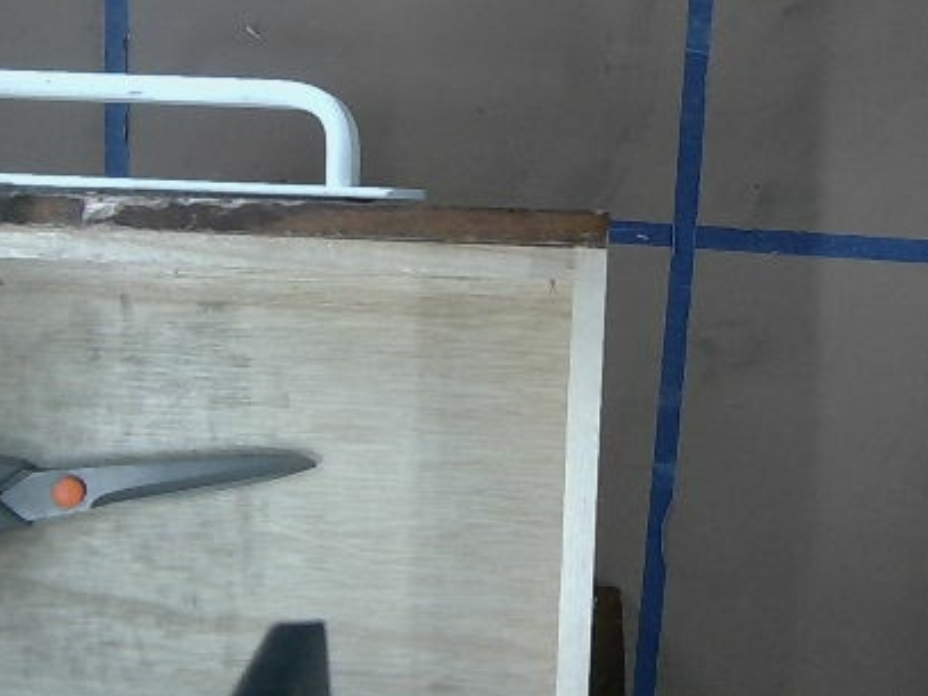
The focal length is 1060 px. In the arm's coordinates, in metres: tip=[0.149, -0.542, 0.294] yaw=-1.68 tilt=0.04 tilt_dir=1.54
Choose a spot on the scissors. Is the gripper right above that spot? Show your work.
Scissors: at (37, 489)
Where the gripper would land: (626, 316)
Error right in the image ≈ -0.192 m
Error up in the image ≈ -0.034 m
Image right, in the arm's axes = (cos(yaw), sin(yaw)) = (cos(-1.68), sin(-1.68)) = (-0.109, -0.994)
Image up, in the arm's axes = (-sin(yaw), cos(yaw)) = (0.994, -0.109)
Move = error right · image right + error up · image up = -0.192 · (-0.109, -0.994) + (-0.034) · (0.994, -0.109) = (-0.013, 0.195) m
Target = tip + move = (0.149, -0.542) + (-0.013, 0.195) = (0.136, -0.347) m
Distance to move = √((-0.013)² + 0.195²) = 0.195 m
Lined up (within 0.02 m)? 0.195 ≥ 0.02, so no
